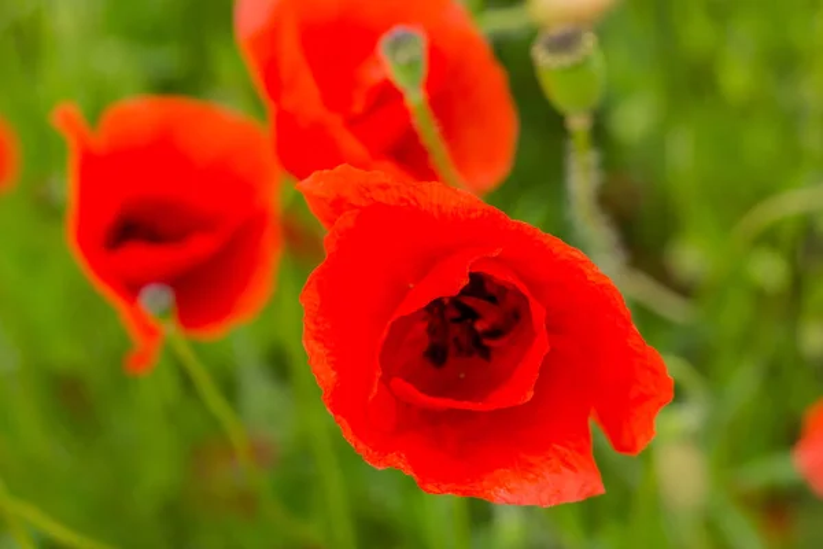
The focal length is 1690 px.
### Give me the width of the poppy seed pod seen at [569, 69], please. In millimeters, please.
12 mm

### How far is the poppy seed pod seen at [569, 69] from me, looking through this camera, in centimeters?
31.3 cm

